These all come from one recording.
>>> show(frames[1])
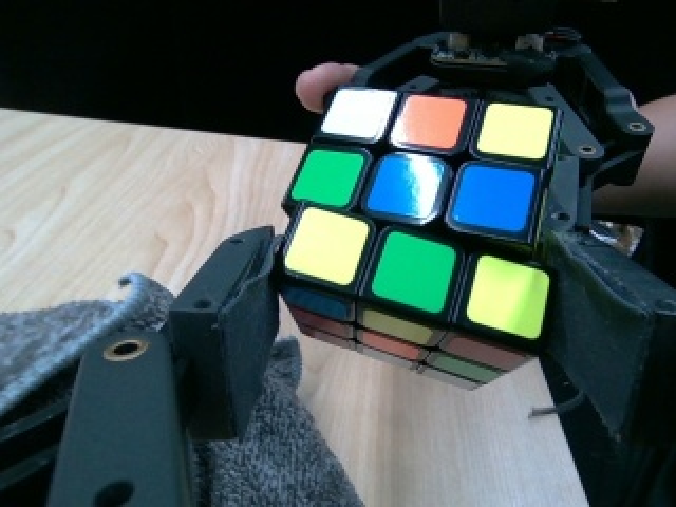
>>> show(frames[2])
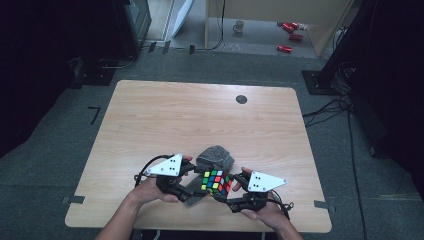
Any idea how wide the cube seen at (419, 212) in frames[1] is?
The estimated width of the cube seen at (419, 212) in frames[1] is 5.3 cm.
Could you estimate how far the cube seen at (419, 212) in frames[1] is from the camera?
From the lens, the cube seen at (419, 212) in frames[1] is about 10.8 cm away.
